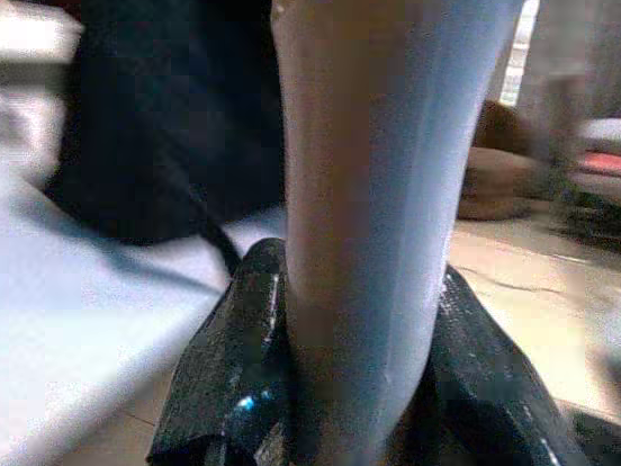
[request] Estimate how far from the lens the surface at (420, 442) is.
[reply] 2.5 inches
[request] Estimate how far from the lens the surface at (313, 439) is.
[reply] 2.6 inches
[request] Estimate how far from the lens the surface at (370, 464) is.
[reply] 2.6 inches
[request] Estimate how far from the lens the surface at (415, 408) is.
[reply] 2.5 inches
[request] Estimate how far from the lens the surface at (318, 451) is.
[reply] 2.6 inches
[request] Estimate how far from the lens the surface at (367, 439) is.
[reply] 2.5 inches
